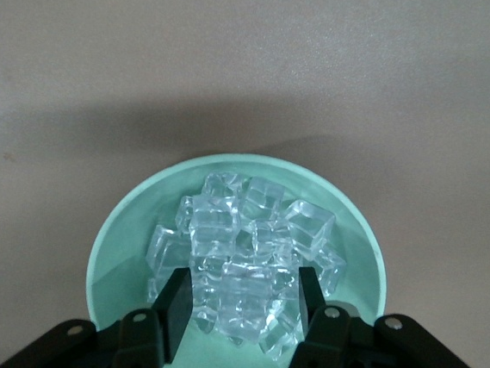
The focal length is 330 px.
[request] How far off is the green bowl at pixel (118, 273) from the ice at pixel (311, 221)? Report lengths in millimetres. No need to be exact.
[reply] 99mm
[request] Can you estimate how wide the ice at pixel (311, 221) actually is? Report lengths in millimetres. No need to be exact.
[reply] 25mm
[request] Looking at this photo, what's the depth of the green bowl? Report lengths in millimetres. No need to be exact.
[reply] 162mm
